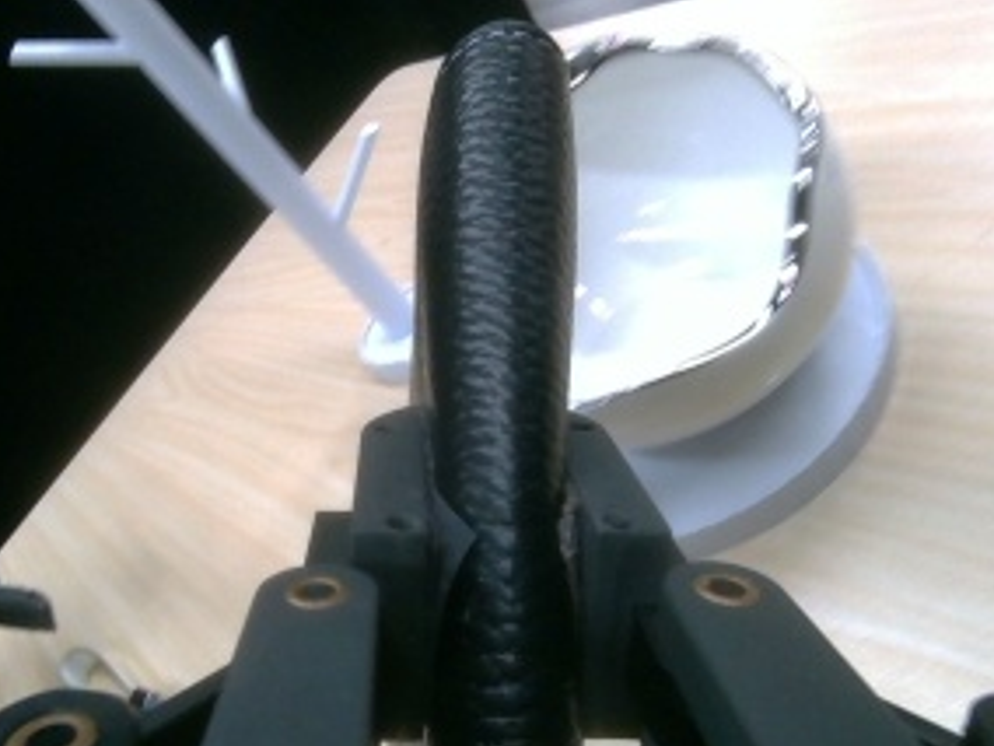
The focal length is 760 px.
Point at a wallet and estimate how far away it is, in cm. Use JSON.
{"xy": [502, 313], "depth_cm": 9.0}
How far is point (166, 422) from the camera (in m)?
0.506
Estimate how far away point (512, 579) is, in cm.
7.9
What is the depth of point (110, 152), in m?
0.820
